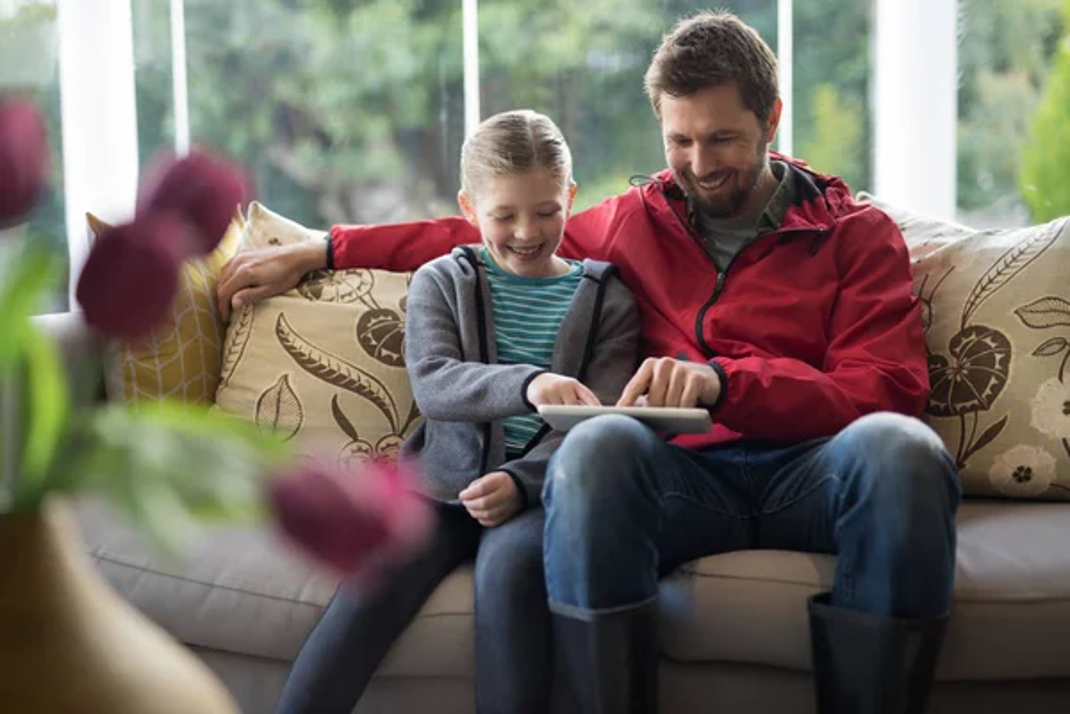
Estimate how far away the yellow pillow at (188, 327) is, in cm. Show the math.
Edges: (239, 212), (209, 406)
Physical size ≈ 33.8 cm
Size in the image = sqrt((239 - 209)^2 + (406 - 212)^2) = 196 px
Focal length ≈ 1330 px
Distance from the camera = focal length * physical size / size in the image = 1330 * 33.8 / 196 = 229.4 cm
